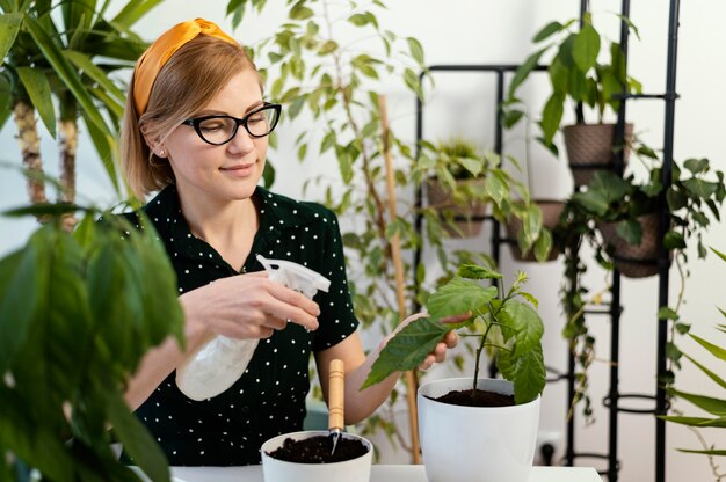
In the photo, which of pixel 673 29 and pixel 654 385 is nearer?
pixel 673 29

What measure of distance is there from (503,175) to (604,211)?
0.35 metres

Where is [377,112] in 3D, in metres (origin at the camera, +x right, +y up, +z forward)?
(0.04, 0.34, 2.36)

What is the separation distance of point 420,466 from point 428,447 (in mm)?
187

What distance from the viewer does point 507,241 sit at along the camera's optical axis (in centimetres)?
255

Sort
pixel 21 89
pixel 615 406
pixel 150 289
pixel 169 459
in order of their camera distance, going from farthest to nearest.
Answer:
pixel 615 406 → pixel 21 89 → pixel 169 459 → pixel 150 289

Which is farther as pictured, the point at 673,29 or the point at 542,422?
the point at 542,422

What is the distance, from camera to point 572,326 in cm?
245

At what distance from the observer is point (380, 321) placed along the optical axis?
8.77ft

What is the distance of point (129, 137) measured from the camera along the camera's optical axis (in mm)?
1547

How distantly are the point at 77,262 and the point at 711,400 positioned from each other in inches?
63.4

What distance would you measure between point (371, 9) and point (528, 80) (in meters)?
0.51

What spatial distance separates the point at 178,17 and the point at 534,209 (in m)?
1.18

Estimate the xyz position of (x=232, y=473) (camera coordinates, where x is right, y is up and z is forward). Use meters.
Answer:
(-0.18, -0.31, 1.21)

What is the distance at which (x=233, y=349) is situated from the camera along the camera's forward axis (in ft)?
3.44

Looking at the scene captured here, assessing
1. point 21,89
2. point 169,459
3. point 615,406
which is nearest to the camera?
point 169,459

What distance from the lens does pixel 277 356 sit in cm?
155

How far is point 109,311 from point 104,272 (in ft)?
0.07

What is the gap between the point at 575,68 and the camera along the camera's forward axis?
2346 millimetres

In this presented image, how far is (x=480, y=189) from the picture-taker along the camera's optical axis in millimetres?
2314

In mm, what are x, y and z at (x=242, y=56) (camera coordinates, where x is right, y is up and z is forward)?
(-197, 304, 1469)

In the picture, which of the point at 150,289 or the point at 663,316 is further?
the point at 663,316

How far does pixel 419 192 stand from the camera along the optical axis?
2.52 meters
